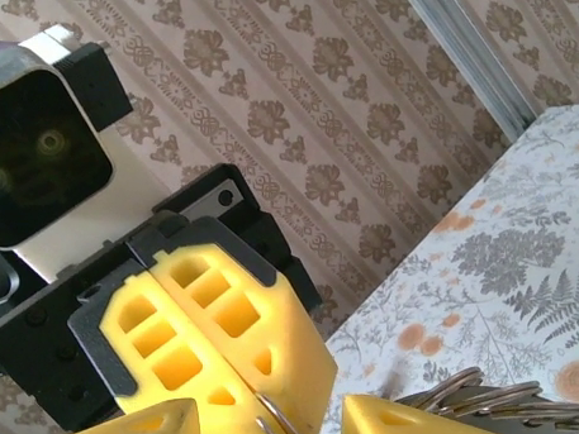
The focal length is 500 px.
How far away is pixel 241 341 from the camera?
0.12 metres

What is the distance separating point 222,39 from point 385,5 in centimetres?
26.8

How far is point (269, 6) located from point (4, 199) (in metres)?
0.69

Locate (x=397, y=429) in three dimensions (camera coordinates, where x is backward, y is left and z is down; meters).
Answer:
(-0.074, -0.016, 0.032)

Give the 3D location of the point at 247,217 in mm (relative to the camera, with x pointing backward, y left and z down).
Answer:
(-190, 16, 0)

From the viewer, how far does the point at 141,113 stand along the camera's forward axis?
71.0 centimetres

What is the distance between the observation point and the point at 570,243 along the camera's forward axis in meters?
0.55

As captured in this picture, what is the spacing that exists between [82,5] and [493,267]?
25.26 inches

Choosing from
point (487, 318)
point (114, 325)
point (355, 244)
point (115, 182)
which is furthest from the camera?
point (355, 244)

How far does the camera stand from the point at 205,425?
0.10 meters

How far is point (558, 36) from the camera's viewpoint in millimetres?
700

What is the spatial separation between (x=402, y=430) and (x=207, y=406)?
1.89 inches

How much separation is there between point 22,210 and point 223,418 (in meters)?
0.08

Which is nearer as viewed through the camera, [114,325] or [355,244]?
[114,325]

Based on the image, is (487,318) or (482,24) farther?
(482,24)

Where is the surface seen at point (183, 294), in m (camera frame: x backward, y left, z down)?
(-0.130, 0.028, 0.021)

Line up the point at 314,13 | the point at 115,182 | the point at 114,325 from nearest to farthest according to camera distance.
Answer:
the point at 114,325 → the point at 115,182 → the point at 314,13

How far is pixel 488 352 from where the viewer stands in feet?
1.69

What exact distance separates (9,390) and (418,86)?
79.1cm

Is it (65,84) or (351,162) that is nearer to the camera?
(65,84)

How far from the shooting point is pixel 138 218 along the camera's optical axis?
17.7 cm

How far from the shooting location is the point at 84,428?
6.42 inches

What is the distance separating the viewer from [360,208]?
0.82m
